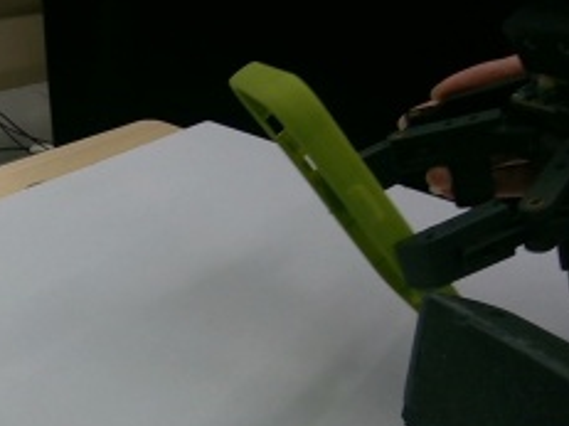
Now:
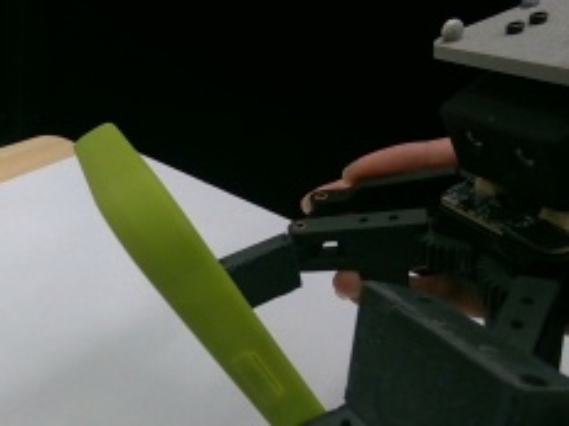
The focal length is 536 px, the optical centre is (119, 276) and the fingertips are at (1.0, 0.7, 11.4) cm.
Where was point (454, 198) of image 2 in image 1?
[521, 94]
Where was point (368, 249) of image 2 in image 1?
[454, 145]
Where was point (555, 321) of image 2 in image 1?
out of view
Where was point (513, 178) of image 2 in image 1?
[559, 67]
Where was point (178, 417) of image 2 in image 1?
[291, 315]
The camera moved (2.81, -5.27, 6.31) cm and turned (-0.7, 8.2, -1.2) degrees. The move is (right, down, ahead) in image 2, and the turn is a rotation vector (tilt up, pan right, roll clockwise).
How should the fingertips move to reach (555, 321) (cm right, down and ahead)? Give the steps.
Match in image 1: out of view, so can't triangulate
Estimated depth ≈ 14.6 cm
Right of the camera = (x - centre x) * depth / focal length = (555 - 119) * 14.6 / 536 = 11.9 cm
Down from the camera = (y - centre y) * depth / focal length = (321 - 276) * 14.6 / 536 = 1.2 cm
From the fingertips = (right, down, depth) - fingertips = (11.9, 1.2, 14.6) - (1.0, 0.7, 11.4) = (10.9, 0.5, 3.2) cm
Between the fingers? no
